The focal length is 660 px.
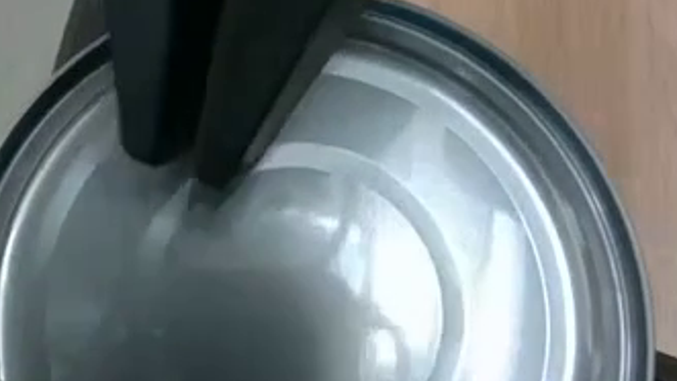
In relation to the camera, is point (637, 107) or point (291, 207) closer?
point (291, 207)

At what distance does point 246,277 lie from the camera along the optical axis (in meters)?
0.08

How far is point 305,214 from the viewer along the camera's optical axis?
8.3 cm

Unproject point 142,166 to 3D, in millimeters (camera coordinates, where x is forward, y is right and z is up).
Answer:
(82, -25, 3)

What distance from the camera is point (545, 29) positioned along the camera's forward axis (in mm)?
146

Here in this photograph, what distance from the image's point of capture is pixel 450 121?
8.9 cm

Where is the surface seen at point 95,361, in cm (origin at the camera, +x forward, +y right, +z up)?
(7.7, -3.0, -2.1)

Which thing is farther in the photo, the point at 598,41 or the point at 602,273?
the point at 598,41

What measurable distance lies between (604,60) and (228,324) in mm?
101

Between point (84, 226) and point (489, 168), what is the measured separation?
5.2 centimetres

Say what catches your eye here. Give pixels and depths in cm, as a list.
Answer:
- single silver-topped tin (299, 302): 8.1 cm

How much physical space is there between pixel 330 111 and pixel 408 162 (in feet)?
0.04

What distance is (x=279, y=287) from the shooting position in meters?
0.08

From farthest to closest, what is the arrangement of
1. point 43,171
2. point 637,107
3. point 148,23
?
point 637,107 > point 43,171 > point 148,23

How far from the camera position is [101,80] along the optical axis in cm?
8.3

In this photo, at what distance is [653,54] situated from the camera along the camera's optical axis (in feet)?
0.48

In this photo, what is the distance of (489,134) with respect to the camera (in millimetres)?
90

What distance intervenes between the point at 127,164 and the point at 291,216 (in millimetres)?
22
